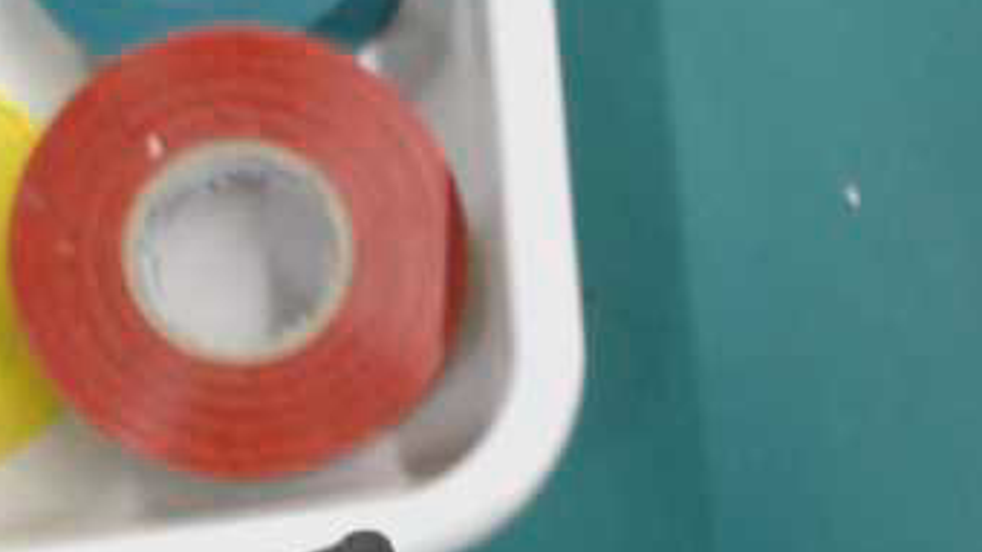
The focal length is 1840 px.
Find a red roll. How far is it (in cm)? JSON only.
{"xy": [203, 111], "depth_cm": 30.0}
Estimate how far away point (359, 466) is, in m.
0.318
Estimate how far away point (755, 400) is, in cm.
31.0
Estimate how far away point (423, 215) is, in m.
0.303
